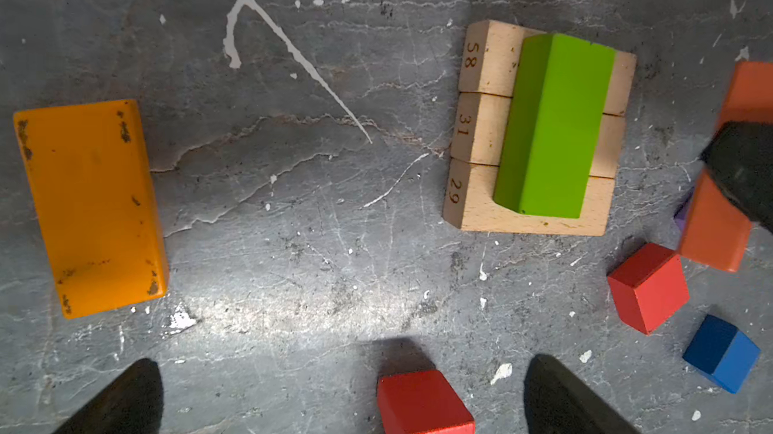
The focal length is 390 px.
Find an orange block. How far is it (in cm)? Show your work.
Pixel: (82, 143)
Edges: (73, 105), (119, 307)
Span in the image = √((119 − 73)² + (307 − 105)²) = 207 px
Physical span ≈ 5.8 cm
Depth = focal length × physical span ÷ span in the image = 390 × 5.8 ÷ 207 = 10.9 cm
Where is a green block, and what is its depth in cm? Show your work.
Pixel: (562, 79)
Edges: (508, 117), (598, 135)
Span in the image = √((598 − 508)² + (135 − 117)²) = 92 px
Physical span ≈ 3.3 cm
Depth = focal length × physical span ÷ span in the image = 390 × 3.3 ÷ 92 = 14.0 cm
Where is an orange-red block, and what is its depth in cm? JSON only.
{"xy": [425, 416], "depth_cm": 15.1}
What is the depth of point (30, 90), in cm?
11.7
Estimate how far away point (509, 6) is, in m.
0.160
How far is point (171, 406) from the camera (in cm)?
14.4
